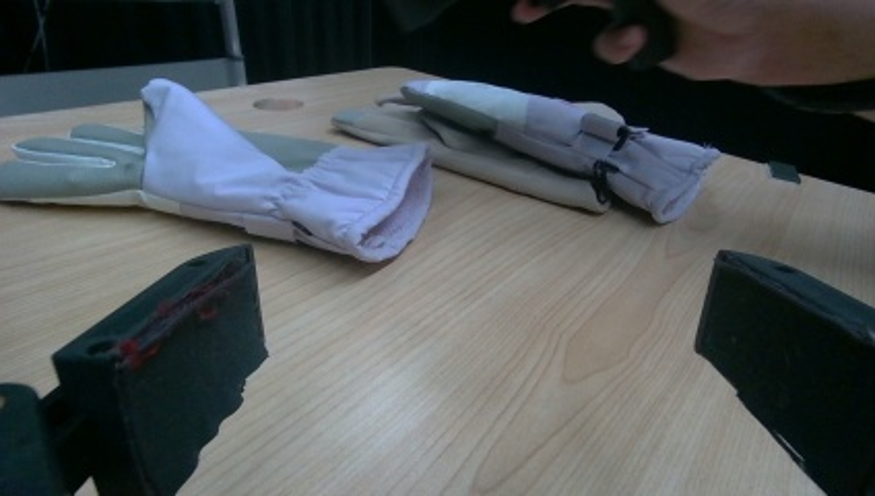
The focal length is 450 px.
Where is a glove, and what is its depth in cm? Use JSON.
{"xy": [649, 166], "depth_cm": 28.5}
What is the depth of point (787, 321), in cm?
6.8
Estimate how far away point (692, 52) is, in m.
0.23
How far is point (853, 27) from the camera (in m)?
0.19
